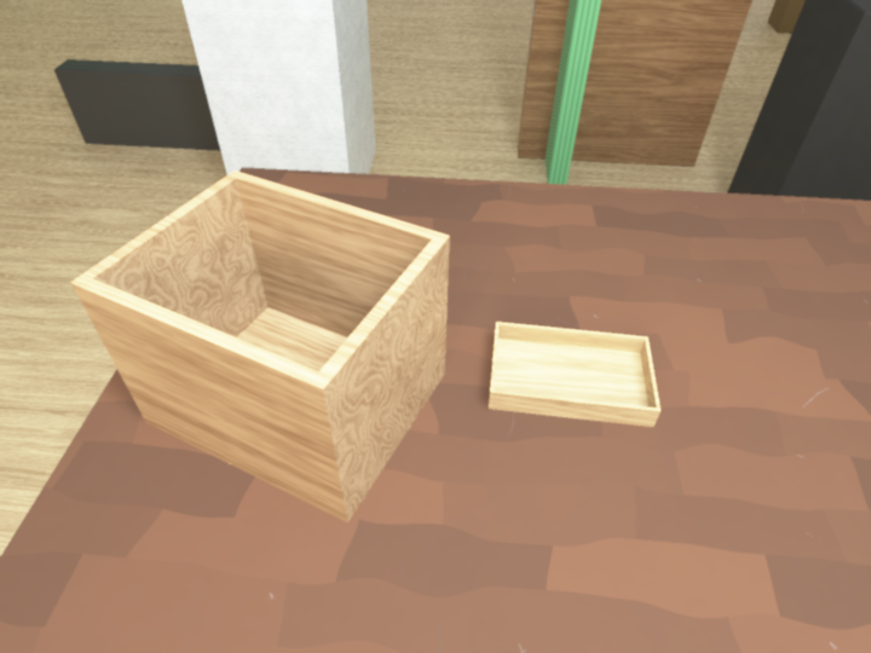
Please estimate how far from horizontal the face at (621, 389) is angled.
0°

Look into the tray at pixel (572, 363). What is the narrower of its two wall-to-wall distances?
0.078 m

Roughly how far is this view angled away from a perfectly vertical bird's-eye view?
46°

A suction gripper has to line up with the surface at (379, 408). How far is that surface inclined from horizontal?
90°

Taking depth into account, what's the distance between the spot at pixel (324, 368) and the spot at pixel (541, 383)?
0.239 m

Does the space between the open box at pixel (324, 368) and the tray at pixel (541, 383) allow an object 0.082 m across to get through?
Nope

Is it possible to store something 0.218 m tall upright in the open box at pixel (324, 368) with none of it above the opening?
Nope

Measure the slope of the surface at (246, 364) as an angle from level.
90°

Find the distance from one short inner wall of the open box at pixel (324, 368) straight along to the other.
0.173 m

